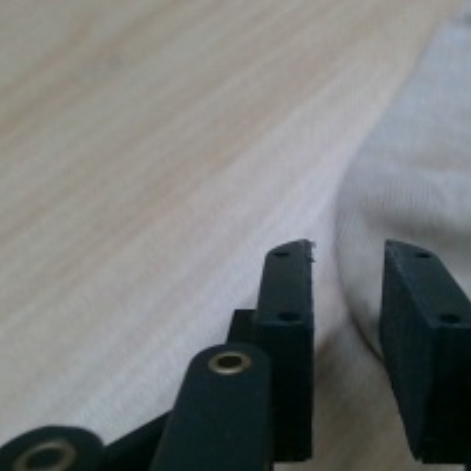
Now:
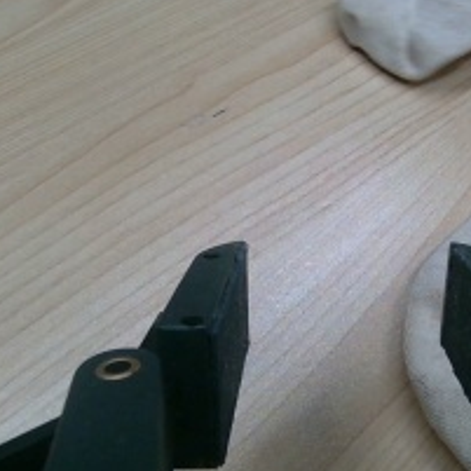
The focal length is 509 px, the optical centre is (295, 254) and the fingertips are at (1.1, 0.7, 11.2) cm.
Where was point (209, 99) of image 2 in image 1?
[104, 45]
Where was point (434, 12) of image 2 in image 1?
out of view
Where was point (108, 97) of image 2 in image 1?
out of view
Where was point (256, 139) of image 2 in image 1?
[153, 85]
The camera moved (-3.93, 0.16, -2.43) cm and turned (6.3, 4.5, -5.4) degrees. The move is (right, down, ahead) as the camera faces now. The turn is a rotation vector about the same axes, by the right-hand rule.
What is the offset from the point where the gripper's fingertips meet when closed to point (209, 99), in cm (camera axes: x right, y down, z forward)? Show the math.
Match in image 1: (104, 45)
Lens distortion: small
Without the rotation = (104, 45) rotated by (-6.3, -4.5, 5.4) degrees = (84, 84)
Disparity in x = 84 - 209 = -125 px
Pixels from centre = 84 - 295 = -211 px
Depth = (focal length * move right - pixels from centre * move ahead) / disparity = (509 * (-3.93) - (-211) * (-2.43)) / (-125) = (-2000.37 - 512.73) / (-125) = -2513.1 / (-125) = 20.1 cm
Right of the camera = (x - centre x) * depth / focal length = (209 - 295) * 20.1 / 509 = -3.4 cm
Down from the camera = (y - centre y) * depth / focal length = (99 - 254) * 20.1 / 509 = -6.1 cm
Offset = (right, down, depth) - fingertips = (-3.4, -6.1, 20.1) - (1.1, 0.7, 11.2) = (-4.5, -6.8, 8.9) cm
Would the fingertips close on that exact spot? no
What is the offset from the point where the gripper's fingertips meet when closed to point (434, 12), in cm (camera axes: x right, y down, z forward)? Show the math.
Match in image 1: out of view, so can't triangulate
Depth ~ 21.0 cm
Right of the camera = (x - centre x) * depth / focal length = (434 - 295) * 21.0 / 509 = 5.7 cm
Down from the camera = (y - centre y) * depth / focal length = (12 - 254) * 21.0 / 509 = -10.0 cm
Offset = (right, down, depth) - fingertips = (5.7, -10.0, 21.0) - (1.1, 0.7, 11.2) = (4.6, -10.7, 9.8) cm
Would the fingertips close on that exact spot? no
